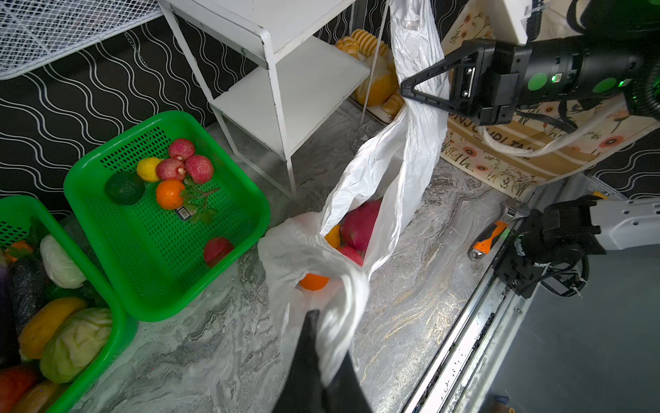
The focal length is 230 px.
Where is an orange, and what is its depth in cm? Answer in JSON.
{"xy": [168, 190], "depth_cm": 47.7}
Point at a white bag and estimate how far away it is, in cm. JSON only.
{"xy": [413, 125], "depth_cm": 28.3}
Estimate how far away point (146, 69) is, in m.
0.486
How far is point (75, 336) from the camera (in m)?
0.334
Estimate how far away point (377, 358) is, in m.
0.416
